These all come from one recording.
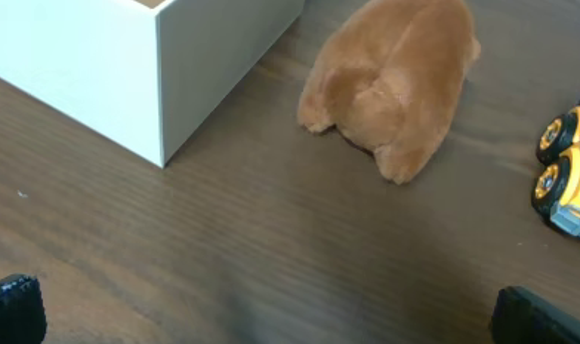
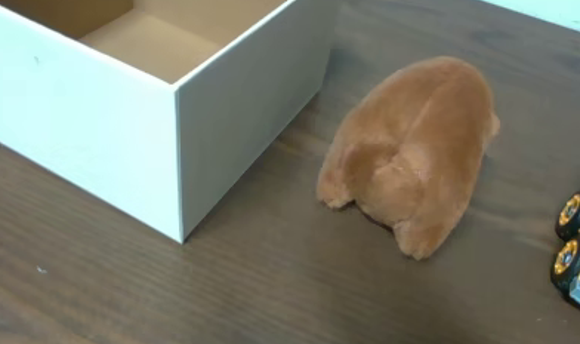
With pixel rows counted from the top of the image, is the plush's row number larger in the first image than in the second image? no
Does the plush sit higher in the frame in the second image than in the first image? no
